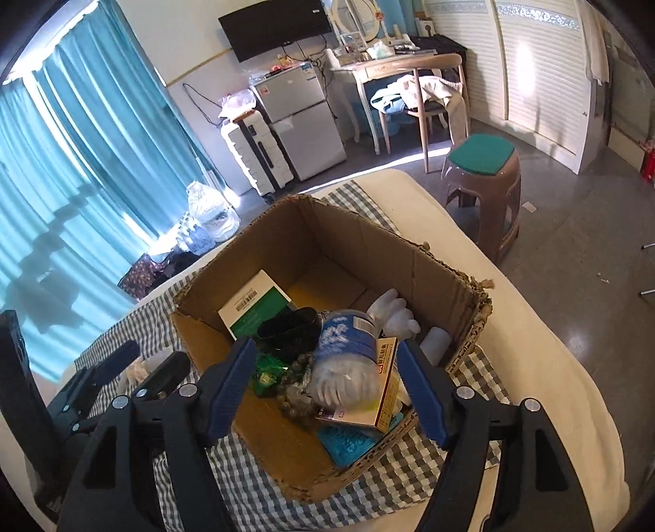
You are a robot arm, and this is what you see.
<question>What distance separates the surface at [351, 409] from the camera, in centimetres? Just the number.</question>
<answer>22.3</answer>
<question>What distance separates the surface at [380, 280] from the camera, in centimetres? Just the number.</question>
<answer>32.9</answer>
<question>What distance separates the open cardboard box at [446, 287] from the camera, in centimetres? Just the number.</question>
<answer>21.4</answer>
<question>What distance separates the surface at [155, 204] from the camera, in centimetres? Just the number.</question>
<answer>179.2</answer>
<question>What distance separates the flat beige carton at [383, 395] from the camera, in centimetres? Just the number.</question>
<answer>21.9</answer>
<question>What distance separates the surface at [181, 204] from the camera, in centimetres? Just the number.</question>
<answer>191.2</answer>
